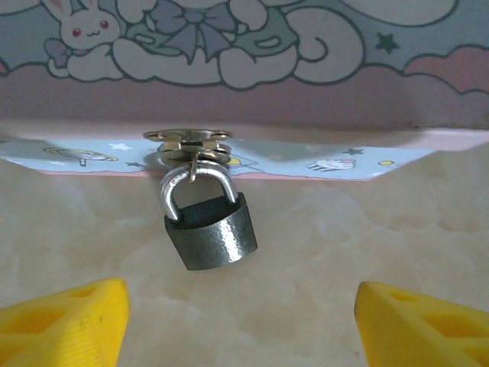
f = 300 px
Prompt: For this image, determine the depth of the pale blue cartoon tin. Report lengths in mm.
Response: 71 millimeters

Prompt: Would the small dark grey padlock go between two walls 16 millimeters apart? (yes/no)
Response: No

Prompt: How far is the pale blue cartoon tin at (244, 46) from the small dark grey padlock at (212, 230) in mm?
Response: 63 millimeters

